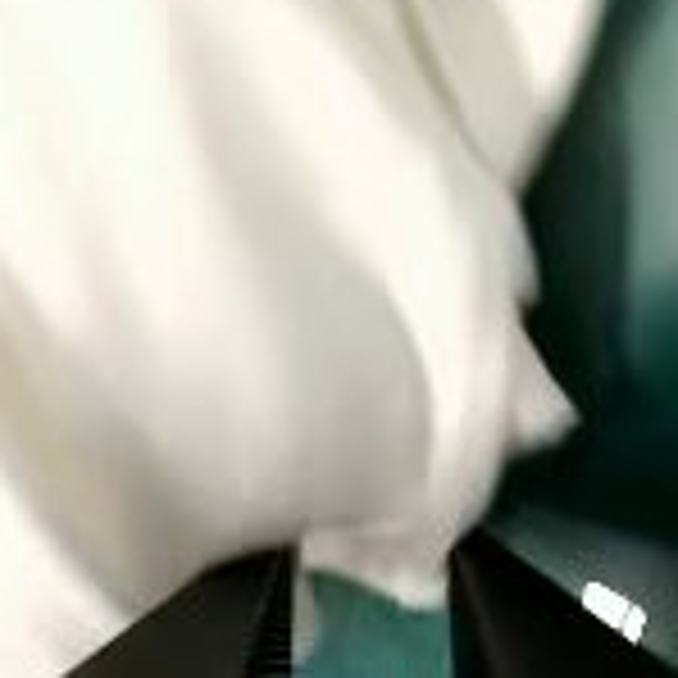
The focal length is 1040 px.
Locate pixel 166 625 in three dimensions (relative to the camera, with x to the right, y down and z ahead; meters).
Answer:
(-0.020, 0.034, 0.121)

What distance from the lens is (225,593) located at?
0.434 feet

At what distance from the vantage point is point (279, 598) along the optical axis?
132 mm

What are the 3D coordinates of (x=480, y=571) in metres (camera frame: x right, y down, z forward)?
(0.020, 0.033, 0.145)

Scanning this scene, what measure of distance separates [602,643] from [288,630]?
1.56 inches

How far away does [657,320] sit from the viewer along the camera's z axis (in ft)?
0.46

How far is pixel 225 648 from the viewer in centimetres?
11.6

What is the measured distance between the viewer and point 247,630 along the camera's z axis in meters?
0.12

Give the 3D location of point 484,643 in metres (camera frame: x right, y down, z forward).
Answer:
(0.018, 0.037, 0.126)

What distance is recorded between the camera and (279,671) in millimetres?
130

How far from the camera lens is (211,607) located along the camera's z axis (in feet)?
0.42

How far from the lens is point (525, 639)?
0.12 metres

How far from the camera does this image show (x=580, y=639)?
121mm
